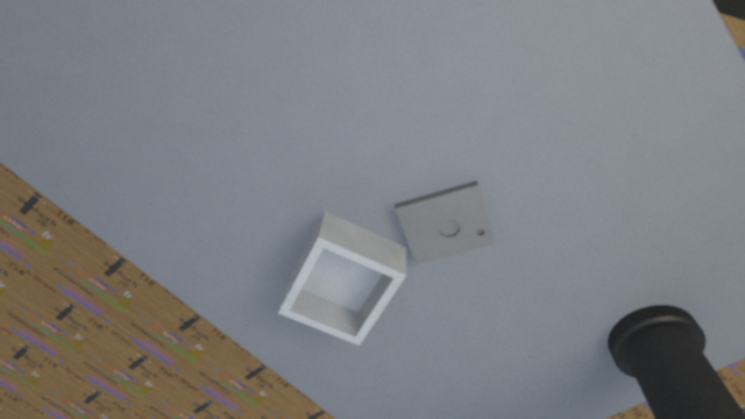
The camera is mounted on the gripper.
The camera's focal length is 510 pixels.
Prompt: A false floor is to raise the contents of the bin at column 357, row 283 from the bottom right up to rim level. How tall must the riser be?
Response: 1.4 inches

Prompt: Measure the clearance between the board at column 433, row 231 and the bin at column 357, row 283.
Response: 0.2 inches

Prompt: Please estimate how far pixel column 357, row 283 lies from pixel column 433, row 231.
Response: 3.8 inches

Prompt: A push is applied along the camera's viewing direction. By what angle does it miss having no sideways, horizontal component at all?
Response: 30 deg

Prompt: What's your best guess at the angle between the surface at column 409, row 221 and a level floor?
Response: 0 deg

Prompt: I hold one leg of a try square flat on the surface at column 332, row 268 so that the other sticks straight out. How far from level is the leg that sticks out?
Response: 90 deg

